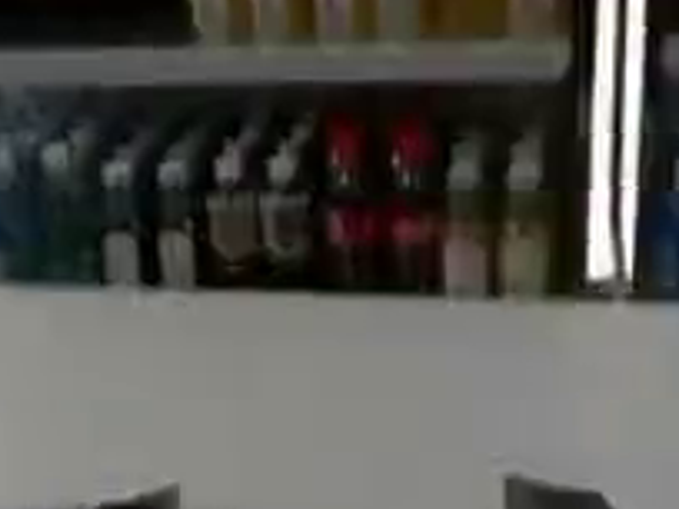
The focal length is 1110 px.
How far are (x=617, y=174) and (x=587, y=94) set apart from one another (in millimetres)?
88

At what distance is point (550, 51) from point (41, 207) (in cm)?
66.5

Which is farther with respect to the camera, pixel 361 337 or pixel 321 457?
pixel 361 337

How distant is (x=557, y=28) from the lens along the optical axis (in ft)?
3.975

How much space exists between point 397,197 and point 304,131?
0.193 metres

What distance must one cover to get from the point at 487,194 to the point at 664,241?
0.678ft

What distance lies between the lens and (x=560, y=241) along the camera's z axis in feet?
4.322

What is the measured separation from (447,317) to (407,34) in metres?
0.779

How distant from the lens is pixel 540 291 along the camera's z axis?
1.311 metres

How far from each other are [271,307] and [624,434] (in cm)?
18.5

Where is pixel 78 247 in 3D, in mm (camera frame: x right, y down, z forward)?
(-338, -8, 1424)

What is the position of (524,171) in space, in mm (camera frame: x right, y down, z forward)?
(213, -95, 1283)

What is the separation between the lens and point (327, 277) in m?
1.382

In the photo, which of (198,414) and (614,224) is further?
(614,224)

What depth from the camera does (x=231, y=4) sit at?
1.271 metres

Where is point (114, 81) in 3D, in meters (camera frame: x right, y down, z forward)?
(-0.266, -0.203, 1.306)

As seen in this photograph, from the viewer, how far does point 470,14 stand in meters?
1.226

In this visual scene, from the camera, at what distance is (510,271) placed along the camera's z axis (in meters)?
1.312

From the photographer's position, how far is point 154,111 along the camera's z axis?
1.534 m

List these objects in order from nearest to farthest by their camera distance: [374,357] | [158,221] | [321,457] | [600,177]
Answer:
1. [321,457]
2. [374,357]
3. [600,177]
4. [158,221]

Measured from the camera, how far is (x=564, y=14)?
3.958 feet

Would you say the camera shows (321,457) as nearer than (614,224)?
Yes

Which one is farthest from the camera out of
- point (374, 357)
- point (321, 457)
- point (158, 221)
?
point (158, 221)
